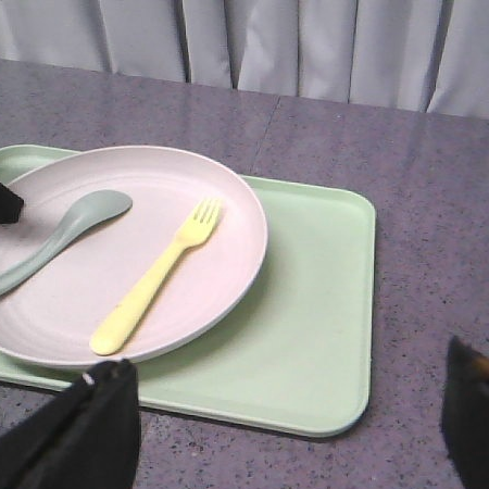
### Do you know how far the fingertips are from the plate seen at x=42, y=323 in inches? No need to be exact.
Close to 12 inches.

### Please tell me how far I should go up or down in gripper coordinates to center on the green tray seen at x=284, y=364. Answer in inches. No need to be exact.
You'd move 5 inches down.

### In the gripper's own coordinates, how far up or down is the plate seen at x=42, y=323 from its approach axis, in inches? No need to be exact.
It's 4 inches down.

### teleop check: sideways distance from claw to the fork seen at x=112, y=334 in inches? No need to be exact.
Something like 5 inches to the left.

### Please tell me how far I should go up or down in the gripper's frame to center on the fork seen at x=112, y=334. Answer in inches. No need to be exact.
The gripper should go 4 inches down.

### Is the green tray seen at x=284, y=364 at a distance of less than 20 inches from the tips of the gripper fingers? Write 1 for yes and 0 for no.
1

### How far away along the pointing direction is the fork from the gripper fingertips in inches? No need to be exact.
Roughly 9 inches.

